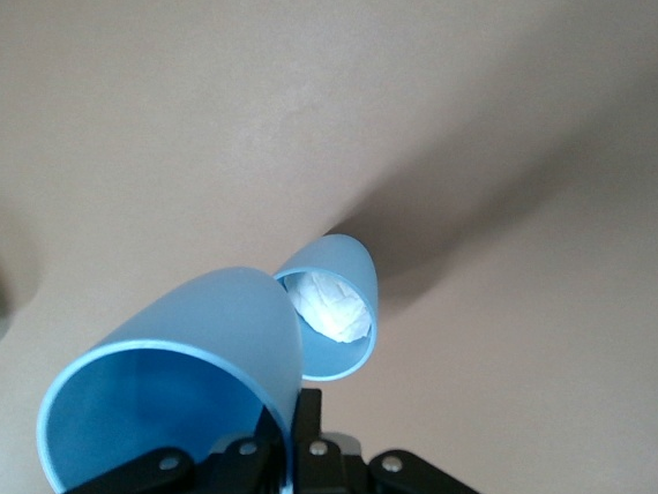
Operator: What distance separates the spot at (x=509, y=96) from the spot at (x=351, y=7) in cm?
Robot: 12.4 centimetres
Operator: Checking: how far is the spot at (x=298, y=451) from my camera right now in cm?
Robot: 11.6 centimetres
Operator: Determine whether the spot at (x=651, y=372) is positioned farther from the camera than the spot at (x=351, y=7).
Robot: Yes
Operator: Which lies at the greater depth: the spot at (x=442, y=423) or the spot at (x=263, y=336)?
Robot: The spot at (x=442, y=423)
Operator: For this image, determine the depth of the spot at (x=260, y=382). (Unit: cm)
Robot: 12.4 centimetres
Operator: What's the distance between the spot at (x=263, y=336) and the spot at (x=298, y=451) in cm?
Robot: 4.0 centimetres
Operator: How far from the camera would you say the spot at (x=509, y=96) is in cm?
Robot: 30.7 centimetres
